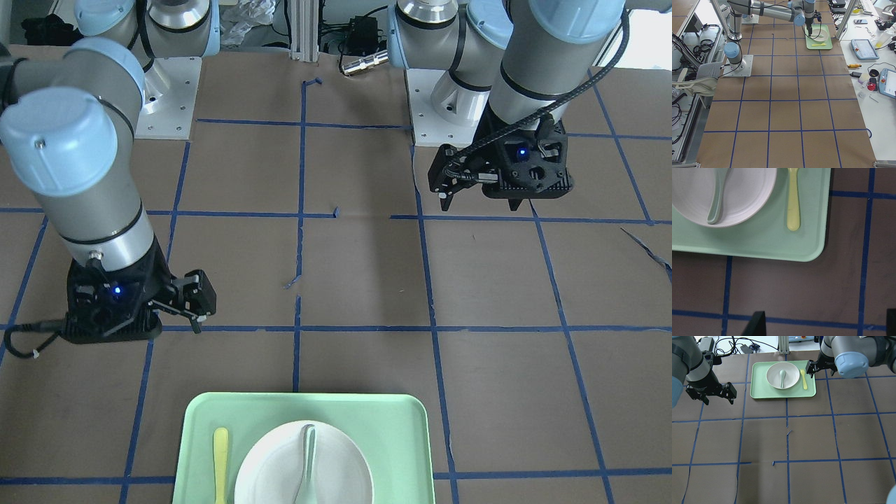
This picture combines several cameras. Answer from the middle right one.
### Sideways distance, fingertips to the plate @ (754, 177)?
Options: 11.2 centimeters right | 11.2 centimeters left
11.2 centimeters left

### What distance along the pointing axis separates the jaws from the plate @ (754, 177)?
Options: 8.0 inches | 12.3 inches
8.0 inches

